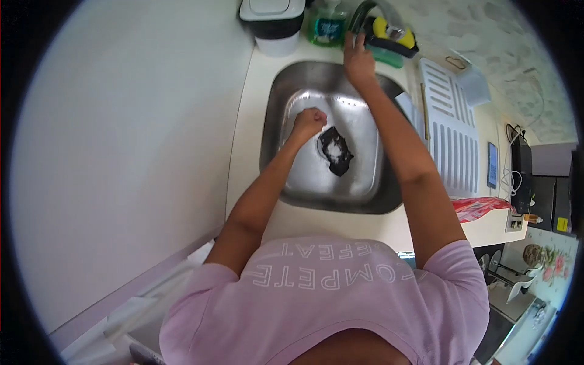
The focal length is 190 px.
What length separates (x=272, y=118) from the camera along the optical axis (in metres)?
0.544

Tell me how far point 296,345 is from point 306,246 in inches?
5.45

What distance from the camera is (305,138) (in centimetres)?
37.2

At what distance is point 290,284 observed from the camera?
18.2 cm

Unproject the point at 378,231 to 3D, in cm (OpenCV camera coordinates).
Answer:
(19.3, 9.1, 41.0)

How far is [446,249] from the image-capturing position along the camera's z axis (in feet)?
0.530

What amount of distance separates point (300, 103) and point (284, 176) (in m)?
0.341

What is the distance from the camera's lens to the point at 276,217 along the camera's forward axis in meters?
0.412

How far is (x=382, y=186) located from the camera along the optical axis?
1.858 feet

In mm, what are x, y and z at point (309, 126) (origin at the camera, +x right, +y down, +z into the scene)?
(25, -137, 373)

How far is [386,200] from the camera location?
55.1 cm

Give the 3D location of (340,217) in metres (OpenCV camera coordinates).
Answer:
(0.096, 0.054, 0.410)

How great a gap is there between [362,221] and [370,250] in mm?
199

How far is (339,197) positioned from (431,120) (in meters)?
0.389

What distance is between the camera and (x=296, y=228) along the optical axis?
0.410 m

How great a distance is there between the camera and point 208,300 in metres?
0.151
